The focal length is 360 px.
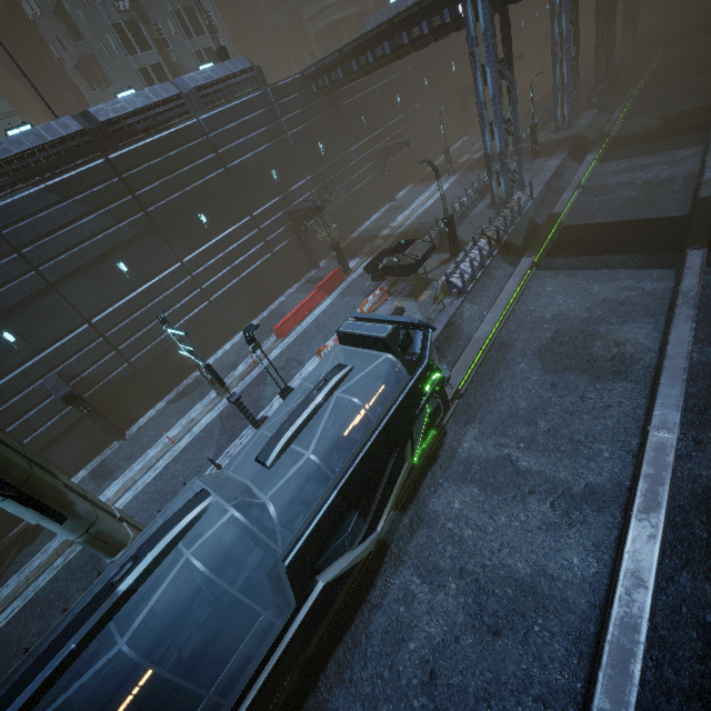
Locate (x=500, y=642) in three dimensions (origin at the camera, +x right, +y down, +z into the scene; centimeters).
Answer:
(351, 696, 862)

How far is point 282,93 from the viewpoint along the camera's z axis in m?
25.0

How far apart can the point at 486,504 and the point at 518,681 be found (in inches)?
163

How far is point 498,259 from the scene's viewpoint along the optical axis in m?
20.3

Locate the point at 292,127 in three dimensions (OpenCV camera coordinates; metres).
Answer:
(-4.58, -16.66, 25.94)

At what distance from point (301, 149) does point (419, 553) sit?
27.7 metres

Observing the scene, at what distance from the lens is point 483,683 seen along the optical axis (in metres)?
8.20

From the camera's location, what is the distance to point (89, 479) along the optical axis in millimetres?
18453

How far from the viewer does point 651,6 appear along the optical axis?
2399 inches

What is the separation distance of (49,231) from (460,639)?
23.1 meters

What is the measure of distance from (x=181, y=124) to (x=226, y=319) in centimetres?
1160

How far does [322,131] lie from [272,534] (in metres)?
29.5

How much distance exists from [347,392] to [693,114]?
35.5 m

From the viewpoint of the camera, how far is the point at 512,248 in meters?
21.1

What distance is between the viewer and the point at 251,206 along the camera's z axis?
24.7 metres

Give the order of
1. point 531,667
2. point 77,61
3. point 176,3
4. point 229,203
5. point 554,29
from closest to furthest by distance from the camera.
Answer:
point 531,667, point 229,203, point 554,29, point 176,3, point 77,61

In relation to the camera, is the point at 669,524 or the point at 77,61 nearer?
the point at 669,524

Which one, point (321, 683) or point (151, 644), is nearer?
point (151, 644)

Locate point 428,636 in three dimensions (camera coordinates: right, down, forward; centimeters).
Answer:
(189, 729, 923)

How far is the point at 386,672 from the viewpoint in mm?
9000

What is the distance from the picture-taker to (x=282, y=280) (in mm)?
27453

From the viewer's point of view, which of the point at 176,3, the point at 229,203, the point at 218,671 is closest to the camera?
the point at 218,671

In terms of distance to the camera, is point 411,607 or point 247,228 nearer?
point 411,607
